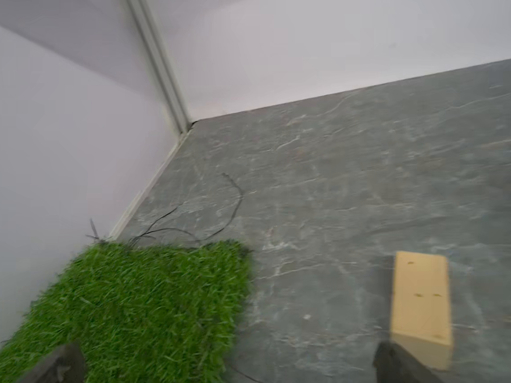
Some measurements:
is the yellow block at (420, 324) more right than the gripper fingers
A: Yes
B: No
A: Yes
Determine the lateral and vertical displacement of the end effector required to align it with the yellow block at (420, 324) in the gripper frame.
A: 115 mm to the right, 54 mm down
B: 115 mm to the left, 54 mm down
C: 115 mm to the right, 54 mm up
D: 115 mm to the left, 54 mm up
A: 115 mm to the right, 54 mm down
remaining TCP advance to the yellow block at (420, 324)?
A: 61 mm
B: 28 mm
A: 61 mm
